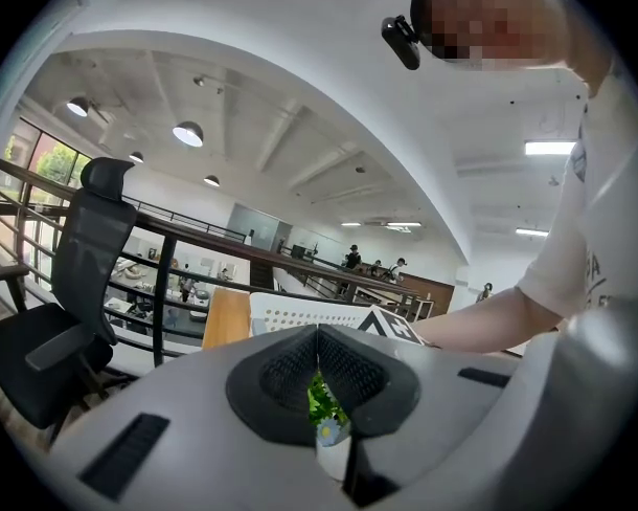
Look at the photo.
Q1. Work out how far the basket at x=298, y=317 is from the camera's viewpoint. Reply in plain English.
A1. Approximately 28 centimetres.

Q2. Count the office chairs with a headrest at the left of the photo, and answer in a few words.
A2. One office chair.

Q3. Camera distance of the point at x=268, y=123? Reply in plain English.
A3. The depth is 301 centimetres.

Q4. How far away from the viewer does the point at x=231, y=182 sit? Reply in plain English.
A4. Approximately 514 centimetres.

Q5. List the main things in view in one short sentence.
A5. In view are a black office chair, a dark railing, a white perforated basket, a person's arm, ceiling lamps and a dark gripper holding something green with a blue flower.

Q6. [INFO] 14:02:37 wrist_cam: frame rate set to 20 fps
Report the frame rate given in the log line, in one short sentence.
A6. The frame rate was set to 20 fps.

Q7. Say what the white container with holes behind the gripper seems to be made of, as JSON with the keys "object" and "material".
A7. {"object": "white container with holes", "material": "plastic"}

